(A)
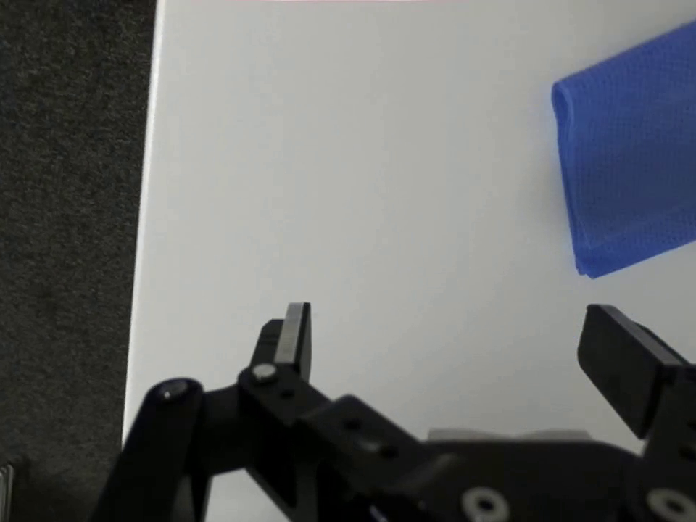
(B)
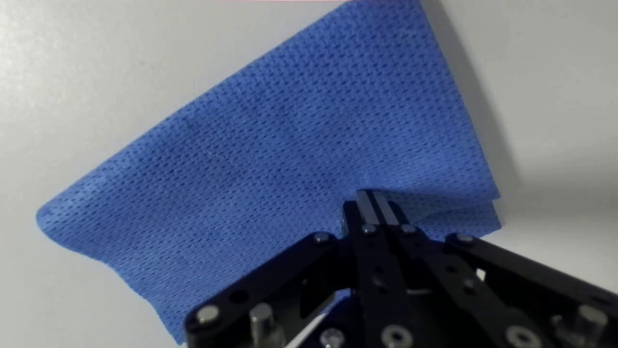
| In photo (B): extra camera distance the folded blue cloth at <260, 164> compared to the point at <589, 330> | 69 mm |
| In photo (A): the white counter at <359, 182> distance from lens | 291 mm |
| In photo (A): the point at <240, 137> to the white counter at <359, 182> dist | 67 mm |
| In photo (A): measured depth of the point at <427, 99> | 276 mm |
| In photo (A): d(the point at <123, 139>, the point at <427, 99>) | 1087 mm |
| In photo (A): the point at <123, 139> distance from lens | 1198 mm |
